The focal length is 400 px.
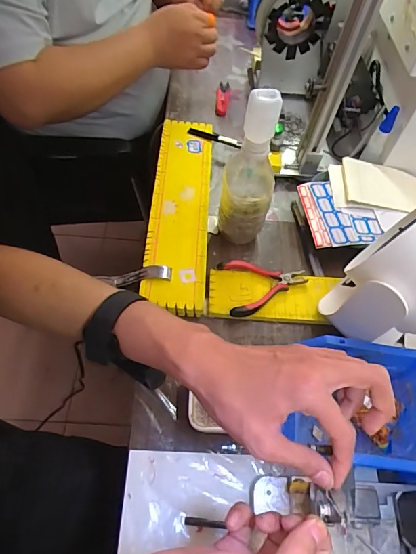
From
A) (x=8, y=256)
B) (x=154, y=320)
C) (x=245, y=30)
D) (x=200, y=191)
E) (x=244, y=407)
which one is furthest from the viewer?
(x=245, y=30)

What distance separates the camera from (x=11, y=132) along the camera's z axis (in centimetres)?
72.7

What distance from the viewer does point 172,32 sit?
641 millimetres

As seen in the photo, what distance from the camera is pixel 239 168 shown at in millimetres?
522

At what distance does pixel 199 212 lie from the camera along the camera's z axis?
0.571 meters

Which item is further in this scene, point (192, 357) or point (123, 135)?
point (123, 135)

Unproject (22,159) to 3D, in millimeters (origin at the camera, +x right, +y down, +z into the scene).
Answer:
(-359, -228, 776)

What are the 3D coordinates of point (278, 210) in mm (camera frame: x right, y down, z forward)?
(109, -103, 621)

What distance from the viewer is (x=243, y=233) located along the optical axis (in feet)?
1.813

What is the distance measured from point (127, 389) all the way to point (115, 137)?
2.269 feet

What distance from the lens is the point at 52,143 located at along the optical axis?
28.96 inches

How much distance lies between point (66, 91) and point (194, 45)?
0.228 m

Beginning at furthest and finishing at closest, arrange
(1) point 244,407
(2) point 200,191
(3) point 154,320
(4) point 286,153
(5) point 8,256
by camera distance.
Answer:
(4) point 286,153
(2) point 200,191
(5) point 8,256
(3) point 154,320
(1) point 244,407

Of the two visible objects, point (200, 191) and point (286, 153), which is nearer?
point (200, 191)

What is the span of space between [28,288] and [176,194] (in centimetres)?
28.7

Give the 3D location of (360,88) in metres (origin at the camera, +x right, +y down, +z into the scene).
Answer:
(0.236, -0.291, 0.617)

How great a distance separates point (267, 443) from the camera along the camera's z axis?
10.68 inches

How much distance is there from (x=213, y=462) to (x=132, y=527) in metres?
0.098

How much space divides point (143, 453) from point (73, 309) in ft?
0.601

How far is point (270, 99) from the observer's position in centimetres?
40.3

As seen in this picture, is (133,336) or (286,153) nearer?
(133,336)

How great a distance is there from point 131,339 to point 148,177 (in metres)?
0.530

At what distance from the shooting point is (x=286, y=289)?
526mm
